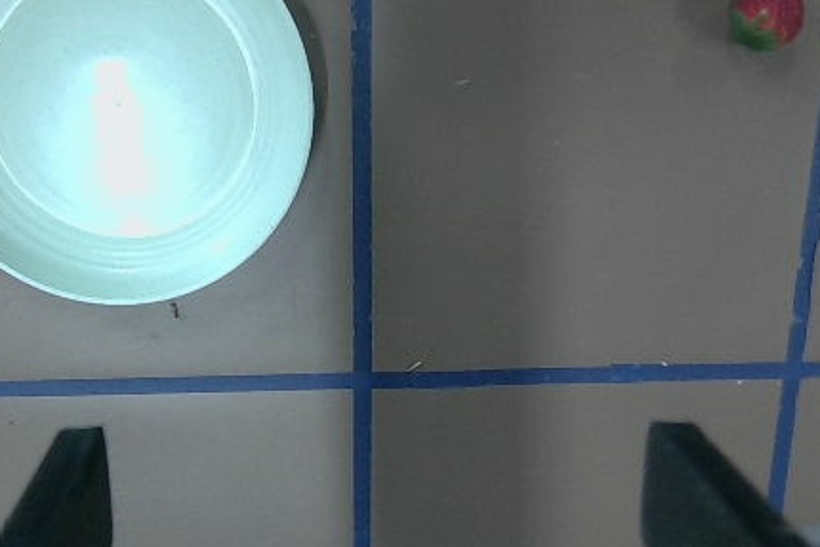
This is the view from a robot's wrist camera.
Sideways and up-down adjustment to point the claw at the plate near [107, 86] (centimetres)?

11.9 left / 4.8 up

Would moving the gripper 60 cm in its pointing direction leave it still before the plate? Reply YES or NO.

NO

